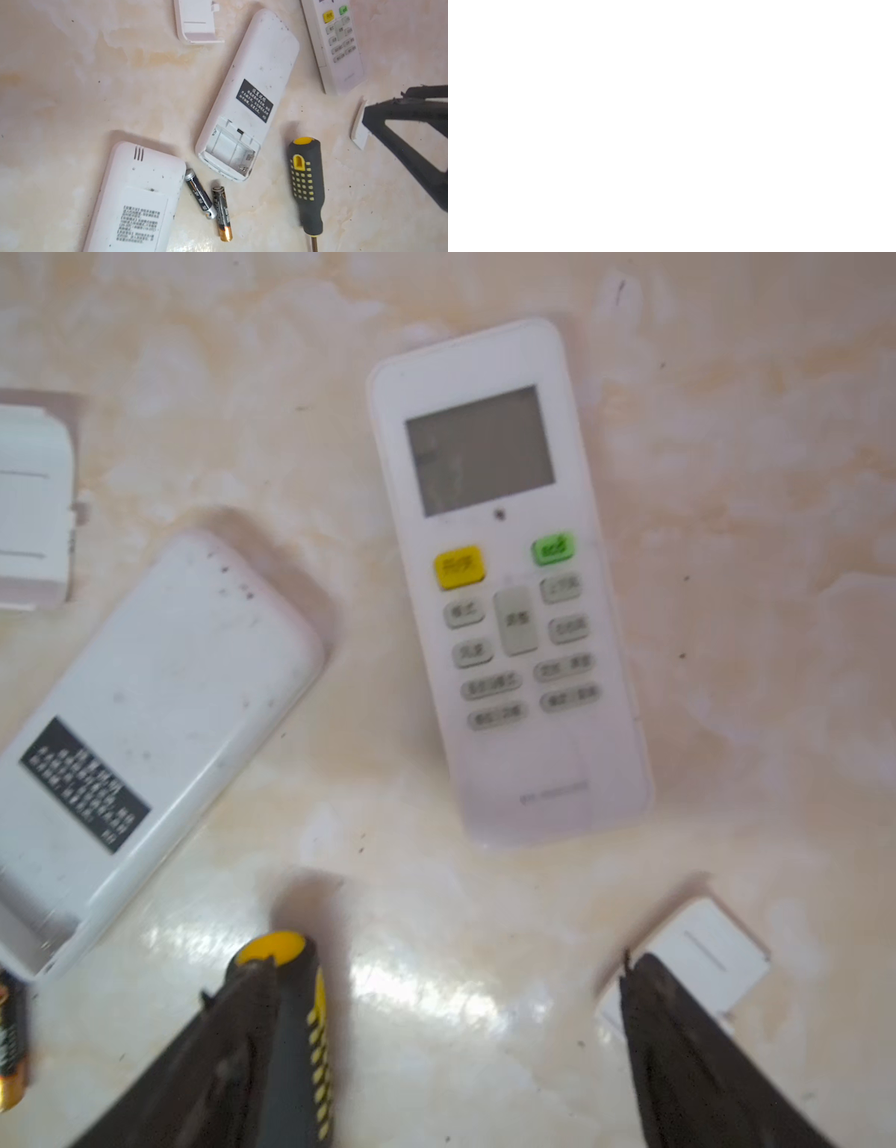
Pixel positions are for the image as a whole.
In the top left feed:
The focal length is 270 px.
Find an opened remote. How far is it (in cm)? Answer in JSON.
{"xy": [249, 92], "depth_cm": 21.5}
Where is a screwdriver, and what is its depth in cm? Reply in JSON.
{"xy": [305, 184], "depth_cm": 24.7}
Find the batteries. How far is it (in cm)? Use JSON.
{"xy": [221, 212], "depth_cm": 21.9}
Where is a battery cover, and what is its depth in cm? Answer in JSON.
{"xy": [194, 0], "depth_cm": 20.5}
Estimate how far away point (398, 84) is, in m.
0.361
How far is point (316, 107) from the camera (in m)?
0.283
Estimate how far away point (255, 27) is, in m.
0.221
